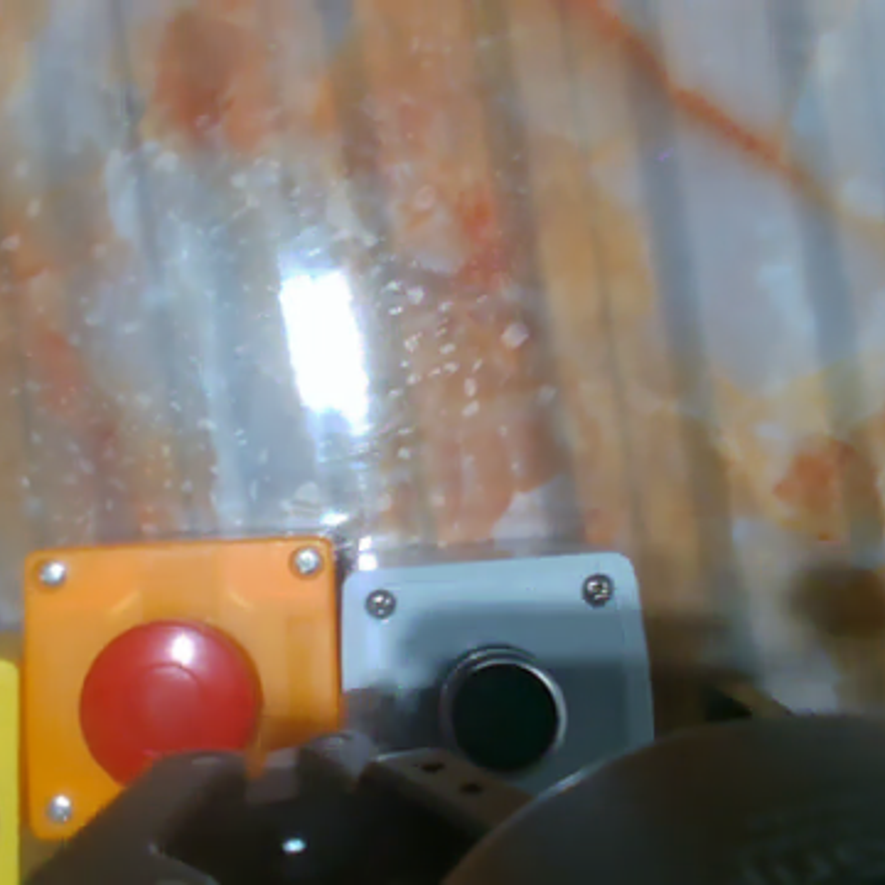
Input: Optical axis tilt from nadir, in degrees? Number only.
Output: 4
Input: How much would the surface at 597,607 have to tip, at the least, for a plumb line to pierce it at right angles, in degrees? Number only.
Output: 5
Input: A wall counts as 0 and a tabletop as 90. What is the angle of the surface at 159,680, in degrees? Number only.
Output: 79
